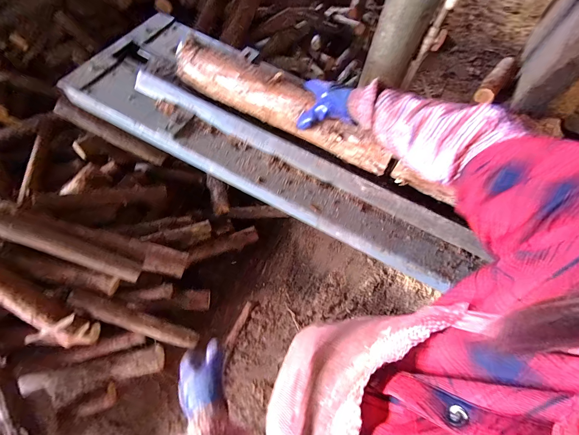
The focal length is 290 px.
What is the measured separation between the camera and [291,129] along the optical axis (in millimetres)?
614

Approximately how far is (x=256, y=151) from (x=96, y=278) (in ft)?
3.110

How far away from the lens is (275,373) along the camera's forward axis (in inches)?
49.01

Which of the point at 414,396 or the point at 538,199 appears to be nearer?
the point at 414,396

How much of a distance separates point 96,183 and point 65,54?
1.333 meters

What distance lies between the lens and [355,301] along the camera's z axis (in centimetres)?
141.6

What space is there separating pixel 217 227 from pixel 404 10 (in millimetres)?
1134

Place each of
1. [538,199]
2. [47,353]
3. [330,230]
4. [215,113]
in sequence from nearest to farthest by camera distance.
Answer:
[538,199] < [330,230] < [215,113] < [47,353]

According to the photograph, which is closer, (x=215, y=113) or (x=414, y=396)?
(x=414, y=396)

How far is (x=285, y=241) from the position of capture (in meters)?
1.510

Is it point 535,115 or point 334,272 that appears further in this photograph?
point 535,115

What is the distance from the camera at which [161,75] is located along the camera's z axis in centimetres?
72.3

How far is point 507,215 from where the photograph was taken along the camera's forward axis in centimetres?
26.6

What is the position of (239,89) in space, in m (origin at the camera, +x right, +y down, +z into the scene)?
(-0.105, -0.266, 0.600)

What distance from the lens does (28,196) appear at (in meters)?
1.295

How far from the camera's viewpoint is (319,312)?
1.364 meters

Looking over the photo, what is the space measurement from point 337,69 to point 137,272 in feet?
5.878

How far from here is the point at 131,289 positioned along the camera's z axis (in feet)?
4.030

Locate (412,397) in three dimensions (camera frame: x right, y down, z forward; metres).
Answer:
(0.088, 0.129, 0.206)

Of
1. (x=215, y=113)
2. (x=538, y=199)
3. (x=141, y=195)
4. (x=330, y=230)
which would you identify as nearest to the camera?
(x=538, y=199)

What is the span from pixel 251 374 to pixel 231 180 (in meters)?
0.971

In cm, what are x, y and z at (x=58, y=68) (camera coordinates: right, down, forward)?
(-157.0, -100.9, 195.1)

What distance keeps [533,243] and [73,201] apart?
1574 mm
